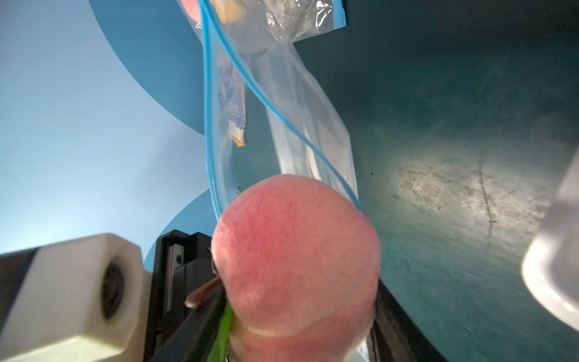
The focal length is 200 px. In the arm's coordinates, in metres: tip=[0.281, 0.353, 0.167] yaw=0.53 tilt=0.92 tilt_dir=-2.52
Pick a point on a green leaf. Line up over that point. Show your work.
Green leaf: pixel (216, 350)
Where the gripper would land: (432, 175)
Offset right in the image ≈ 0.004 m
Offset up in the image ≈ 0.007 m (measured parallel to the ground, though from here the point appears below the landing spot)
Image right, in the arm's axes = (cos(yaw), sin(yaw)) = (cos(0.53), sin(0.53)) = (0.863, 0.506)
Image up, in the arm's axes = (-sin(yaw), cos(yaw)) = (-0.506, 0.863)
Move = offset right · image right + offset up · image up = 0.004 · (0.863, 0.506) + 0.007 · (-0.506, 0.863) = (0.000, 0.008) m
New position = tip + move = (0.281, 0.353) + (0.000, 0.008) = (0.281, 0.361) m
Length of the move = √(0.000² + 0.008²) = 0.008 m
Lined up already (within 0.02 m)? 0.008 < 0.02, so yes
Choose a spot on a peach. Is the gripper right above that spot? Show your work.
Peach: pixel (296, 244)
Where the gripper would land: (432, 175)
Offset right in the image ≈ 0.006 m (measured parallel to the ground, though from here the point appears left of the landing spot)
Offset up in the image ≈ 0.035 m (measured parallel to the ground, though from here the point appears below the landing spot)
Image right, in the arm's axes = (cos(yaw), sin(yaw)) = (cos(0.53), sin(0.53)) = (0.863, 0.506)
Image up, in the arm's axes = (-sin(yaw), cos(yaw)) = (-0.506, 0.863)
Move = offset right · image right + offset up · image up = 0.006 · (0.863, 0.506) + 0.035 · (-0.506, 0.863) = (-0.013, 0.033) m
New position = tip + move = (0.281, 0.353) + (-0.013, 0.033) = (0.268, 0.386) m
Length of the move = √((-0.013)² + 0.033²) = 0.035 m
Lined up (within 0.02 m)? 0.035 ≥ 0.02, so no
